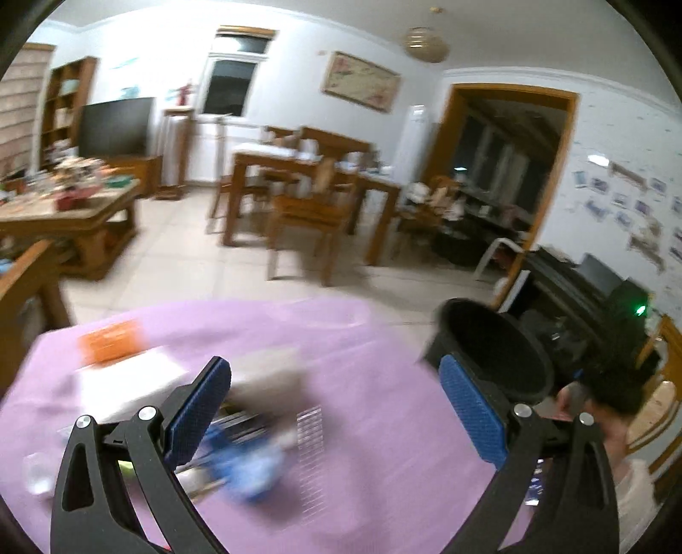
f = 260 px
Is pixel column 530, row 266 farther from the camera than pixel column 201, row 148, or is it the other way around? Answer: pixel column 201, row 148
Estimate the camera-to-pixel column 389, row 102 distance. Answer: 3.03 meters
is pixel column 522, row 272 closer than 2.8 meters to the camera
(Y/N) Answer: Y
